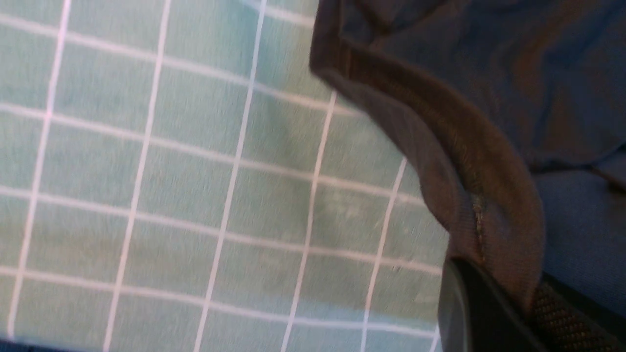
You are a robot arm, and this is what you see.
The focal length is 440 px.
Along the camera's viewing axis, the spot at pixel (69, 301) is 9.2 inches out.
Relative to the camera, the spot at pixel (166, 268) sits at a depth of 9.5 inches.
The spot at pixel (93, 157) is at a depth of 8.9 inches.
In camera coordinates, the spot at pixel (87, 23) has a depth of 8.6 inches.
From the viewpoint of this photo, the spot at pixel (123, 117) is 8.9 inches away.
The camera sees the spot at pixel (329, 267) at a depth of 10.1 inches.
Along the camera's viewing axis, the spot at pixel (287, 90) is 9.5 inches out.
